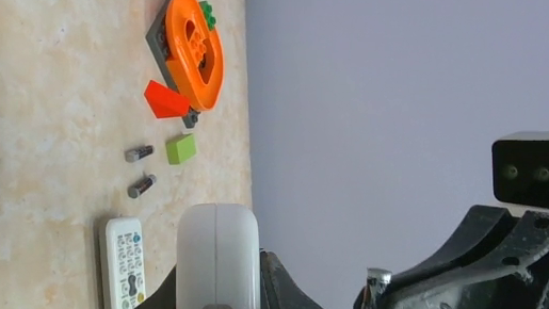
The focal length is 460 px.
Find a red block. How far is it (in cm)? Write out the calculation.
Position in the image: (165, 100)
Endpoints: (144, 93), (185, 114)
Size in the image = √((185 − 144)² + (114 − 93)²) = 46 px
Real size ≈ 4.7 cm
Depth = focal length × real size / size in the image = 460 × 4.7 / 46 = 47.0 cm
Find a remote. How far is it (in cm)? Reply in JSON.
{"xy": [219, 299], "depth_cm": 8.6}
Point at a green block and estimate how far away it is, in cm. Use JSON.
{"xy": [180, 148], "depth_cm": 52.5}
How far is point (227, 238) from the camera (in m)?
0.09
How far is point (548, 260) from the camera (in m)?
0.23
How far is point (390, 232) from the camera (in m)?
0.80
